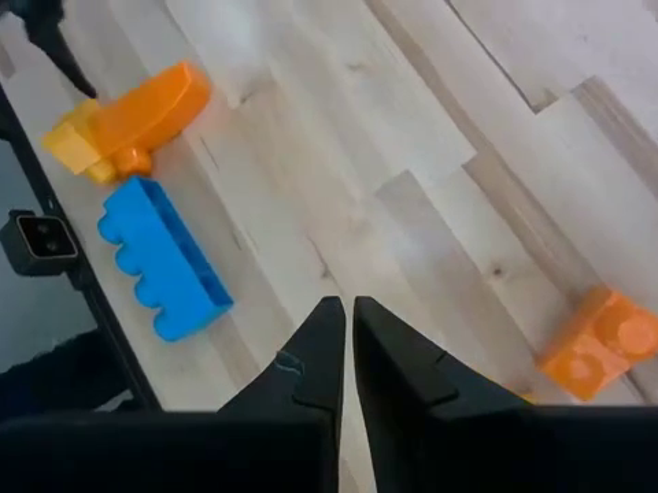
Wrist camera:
**Question:** For a two-finger grasp, how wide is the small blue block at x=180, y=288? (Unit: cm)
**Answer:** around 5.7 cm

**Question:** Give me the longest visible dimension of the small blue block at x=180, y=288. (Unit: cm)
**Answer:** around 13.1 cm

**Question:** Which one's further back, the small orange block at x=612, y=336 or the small blue block at x=180, y=288?
**Answer:** the small blue block

